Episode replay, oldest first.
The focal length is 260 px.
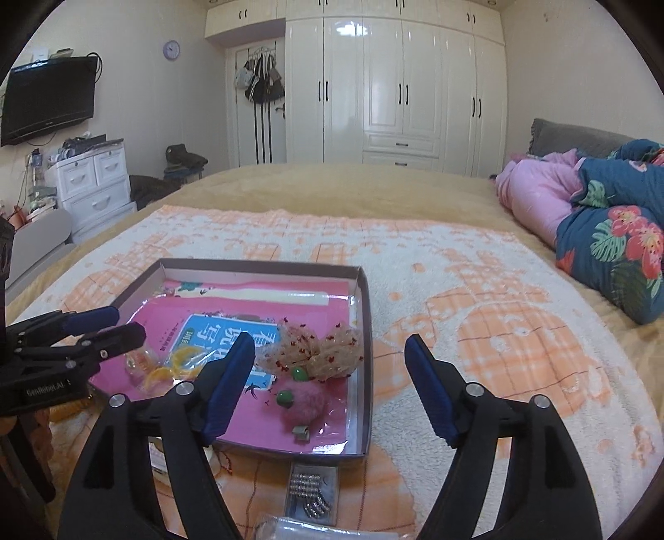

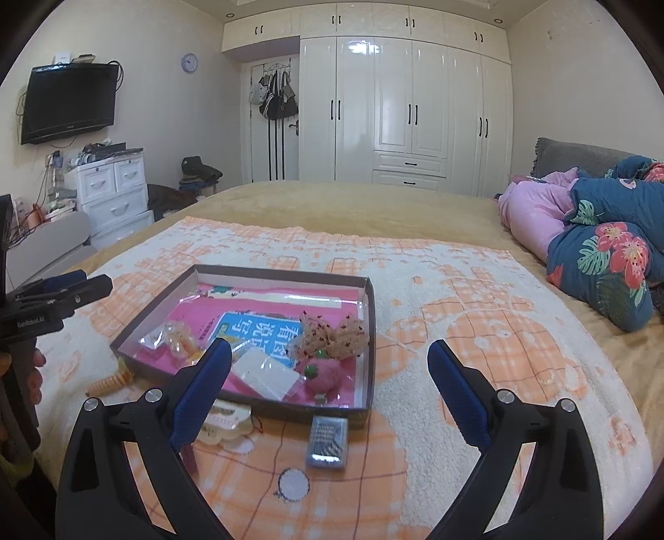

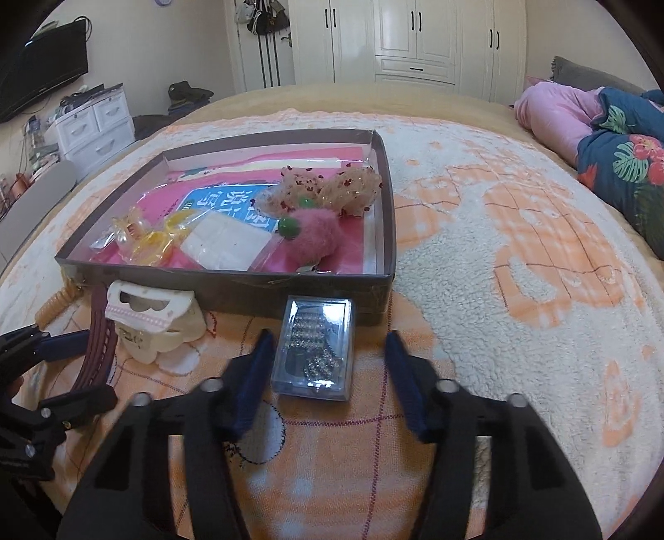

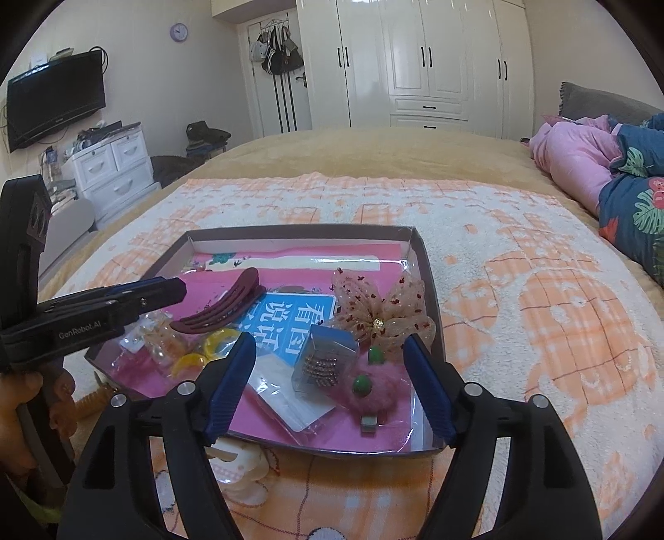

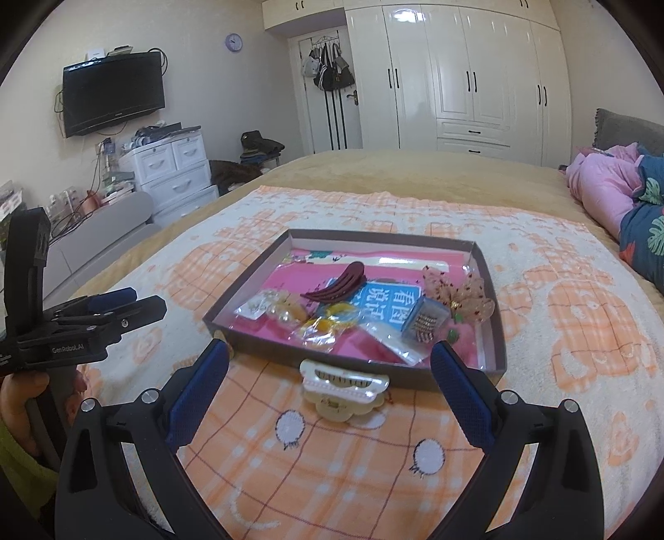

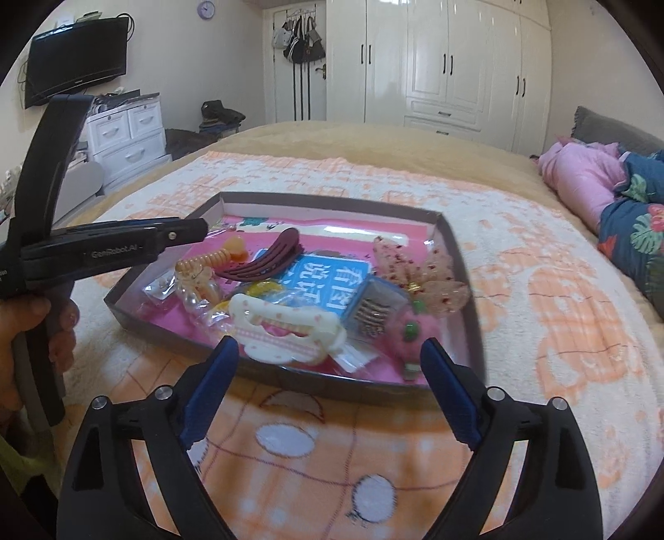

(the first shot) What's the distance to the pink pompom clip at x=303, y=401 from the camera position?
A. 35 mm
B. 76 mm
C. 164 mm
C
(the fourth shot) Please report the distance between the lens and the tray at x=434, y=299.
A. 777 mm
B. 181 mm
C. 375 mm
B
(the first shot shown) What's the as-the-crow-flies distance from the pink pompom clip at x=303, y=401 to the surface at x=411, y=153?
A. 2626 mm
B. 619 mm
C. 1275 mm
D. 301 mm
A
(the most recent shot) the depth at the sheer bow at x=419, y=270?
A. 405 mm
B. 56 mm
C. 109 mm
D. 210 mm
D
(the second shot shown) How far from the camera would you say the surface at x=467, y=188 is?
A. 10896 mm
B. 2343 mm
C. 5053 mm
B
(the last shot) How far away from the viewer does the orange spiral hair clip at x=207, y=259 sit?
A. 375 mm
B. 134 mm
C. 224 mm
C
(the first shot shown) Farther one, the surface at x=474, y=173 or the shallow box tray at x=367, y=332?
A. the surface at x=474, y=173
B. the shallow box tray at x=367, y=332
A
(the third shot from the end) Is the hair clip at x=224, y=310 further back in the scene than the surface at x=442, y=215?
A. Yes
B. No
B
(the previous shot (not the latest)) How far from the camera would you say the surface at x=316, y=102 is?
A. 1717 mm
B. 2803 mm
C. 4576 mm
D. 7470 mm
B
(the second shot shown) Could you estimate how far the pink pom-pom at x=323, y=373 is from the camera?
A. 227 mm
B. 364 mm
A
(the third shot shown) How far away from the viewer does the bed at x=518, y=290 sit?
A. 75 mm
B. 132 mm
B
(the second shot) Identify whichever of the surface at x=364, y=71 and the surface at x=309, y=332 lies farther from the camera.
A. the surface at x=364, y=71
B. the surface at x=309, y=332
A
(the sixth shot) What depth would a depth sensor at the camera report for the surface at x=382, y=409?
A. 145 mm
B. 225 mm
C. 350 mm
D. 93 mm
A
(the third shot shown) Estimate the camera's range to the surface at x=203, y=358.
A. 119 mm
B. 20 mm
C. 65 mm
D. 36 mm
A
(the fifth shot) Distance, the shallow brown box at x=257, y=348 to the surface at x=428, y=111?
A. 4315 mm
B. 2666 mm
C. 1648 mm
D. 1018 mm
B
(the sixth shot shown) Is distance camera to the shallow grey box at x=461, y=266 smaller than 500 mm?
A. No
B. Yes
B
